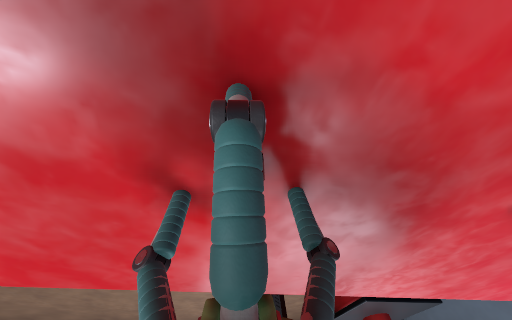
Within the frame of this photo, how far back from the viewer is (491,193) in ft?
0.576

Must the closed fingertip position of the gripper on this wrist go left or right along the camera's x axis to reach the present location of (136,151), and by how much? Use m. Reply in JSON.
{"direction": "left", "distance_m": 0.067}

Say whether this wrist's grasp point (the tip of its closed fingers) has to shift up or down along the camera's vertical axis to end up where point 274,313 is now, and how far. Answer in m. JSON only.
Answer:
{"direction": "down", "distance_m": 0.025}

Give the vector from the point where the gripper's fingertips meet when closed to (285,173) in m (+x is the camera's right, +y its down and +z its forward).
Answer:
(0.034, 0.002, 0.009)

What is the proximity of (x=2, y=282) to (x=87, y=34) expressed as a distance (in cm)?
31.8

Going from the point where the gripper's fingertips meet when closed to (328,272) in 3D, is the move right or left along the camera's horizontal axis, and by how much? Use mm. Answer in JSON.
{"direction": "right", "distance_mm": 50}

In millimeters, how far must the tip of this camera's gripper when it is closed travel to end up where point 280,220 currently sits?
76

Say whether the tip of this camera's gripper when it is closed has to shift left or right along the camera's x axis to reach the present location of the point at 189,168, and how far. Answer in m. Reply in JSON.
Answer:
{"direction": "left", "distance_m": 0.036}

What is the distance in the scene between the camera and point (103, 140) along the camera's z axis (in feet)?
0.374

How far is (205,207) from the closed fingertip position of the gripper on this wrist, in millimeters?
53

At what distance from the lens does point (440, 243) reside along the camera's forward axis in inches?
9.09

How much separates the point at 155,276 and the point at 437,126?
0.642 feet

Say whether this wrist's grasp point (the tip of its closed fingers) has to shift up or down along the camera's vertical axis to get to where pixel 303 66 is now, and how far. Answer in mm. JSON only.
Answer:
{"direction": "up", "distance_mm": 57}

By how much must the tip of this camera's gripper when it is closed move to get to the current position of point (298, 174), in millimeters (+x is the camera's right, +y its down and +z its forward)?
(44, 3, 11)

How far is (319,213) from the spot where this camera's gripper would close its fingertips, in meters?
0.094

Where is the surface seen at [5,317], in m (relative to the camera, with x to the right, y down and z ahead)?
(-3.429, 2.156, 2.525)

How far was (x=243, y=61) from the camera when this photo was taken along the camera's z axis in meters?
0.093

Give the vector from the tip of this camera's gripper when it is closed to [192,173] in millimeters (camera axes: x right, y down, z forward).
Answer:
(-35, 2, 3)

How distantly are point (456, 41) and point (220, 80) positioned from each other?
12.4 cm

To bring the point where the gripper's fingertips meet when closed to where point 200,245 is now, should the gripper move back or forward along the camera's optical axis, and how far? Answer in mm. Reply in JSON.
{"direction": "forward", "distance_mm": 62}
